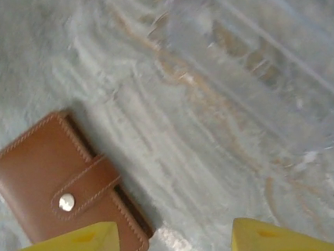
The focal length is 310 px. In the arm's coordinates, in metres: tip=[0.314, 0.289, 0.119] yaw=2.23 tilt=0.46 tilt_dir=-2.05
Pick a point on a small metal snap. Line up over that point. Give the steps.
Small metal snap: pixel (67, 201)
Where the gripper would land: (206, 169)
Error right in the picture ≈ -0.083 m
Error up in the picture ≈ -0.017 m
Picture right, in the arm's axes = (cos(yaw), sin(yaw)) = (cos(2.23), sin(2.23)) = (-0.612, 0.790)
Picture up, in the arm's axes = (-sin(yaw), cos(yaw)) = (-0.790, -0.612)
Move = error right × picture right + error up × picture up = -0.083 × (-0.612, 0.790) + (-0.017) × (-0.790, -0.612) = (0.064, -0.055) m
Goal = tip + move = (0.314, 0.289) + (0.064, -0.055) = (0.378, 0.234) m
Distance to move = √(0.064² + (-0.055)²) = 0.084 m
Lined up before the move (within 0.02 m)? 0.084 ≥ 0.02, so no
